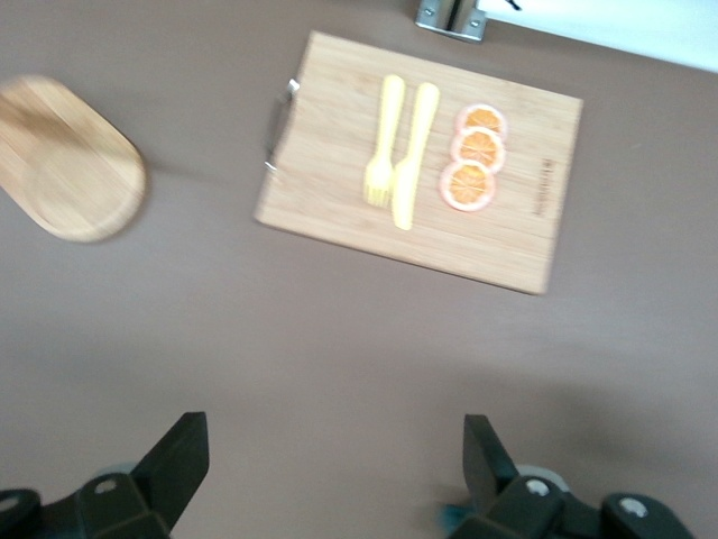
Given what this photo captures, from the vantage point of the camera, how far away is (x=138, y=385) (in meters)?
0.472

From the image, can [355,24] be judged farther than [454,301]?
Yes

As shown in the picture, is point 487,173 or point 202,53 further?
point 202,53

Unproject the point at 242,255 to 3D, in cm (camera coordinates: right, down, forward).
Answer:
(-13.5, -2.1, 49.2)

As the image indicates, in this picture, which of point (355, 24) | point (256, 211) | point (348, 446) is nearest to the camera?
point (348, 446)

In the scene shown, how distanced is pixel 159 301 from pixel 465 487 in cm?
39.1

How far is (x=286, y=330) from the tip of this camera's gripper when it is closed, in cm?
32.6

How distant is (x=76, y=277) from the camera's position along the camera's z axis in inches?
19.16

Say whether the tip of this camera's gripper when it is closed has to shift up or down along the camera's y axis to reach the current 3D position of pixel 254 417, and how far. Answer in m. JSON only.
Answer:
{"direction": "down", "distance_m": 0.092}

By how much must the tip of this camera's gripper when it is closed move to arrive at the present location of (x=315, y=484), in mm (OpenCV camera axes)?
(-39, 162, 297)

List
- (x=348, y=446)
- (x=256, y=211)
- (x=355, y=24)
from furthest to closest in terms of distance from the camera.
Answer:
(x=355, y=24) > (x=256, y=211) > (x=348, y=446)

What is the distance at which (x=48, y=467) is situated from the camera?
1.509 ft

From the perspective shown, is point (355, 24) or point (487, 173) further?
point (355, 24)

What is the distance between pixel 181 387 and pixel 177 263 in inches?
5.43

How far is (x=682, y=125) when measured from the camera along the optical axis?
52.2 cm

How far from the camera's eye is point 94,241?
0.492 metres

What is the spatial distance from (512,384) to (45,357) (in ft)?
1.690

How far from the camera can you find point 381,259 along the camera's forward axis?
49.4 cm

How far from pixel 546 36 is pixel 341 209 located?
33.9 centimetres

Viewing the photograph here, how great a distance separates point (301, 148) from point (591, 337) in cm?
39.1

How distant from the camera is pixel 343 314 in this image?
48.5 centimetres

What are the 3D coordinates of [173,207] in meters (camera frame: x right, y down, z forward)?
(-0.218, -0.077, 0.499)

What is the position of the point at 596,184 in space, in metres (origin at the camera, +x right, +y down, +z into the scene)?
(0.276, -0.106, 0.510)

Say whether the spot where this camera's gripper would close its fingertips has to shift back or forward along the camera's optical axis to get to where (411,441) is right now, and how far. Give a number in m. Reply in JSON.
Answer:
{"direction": "forward", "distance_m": 0.304}

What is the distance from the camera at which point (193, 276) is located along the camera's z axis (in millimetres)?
489

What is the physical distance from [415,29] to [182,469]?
1.810 ft

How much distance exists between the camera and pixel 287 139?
498 mm
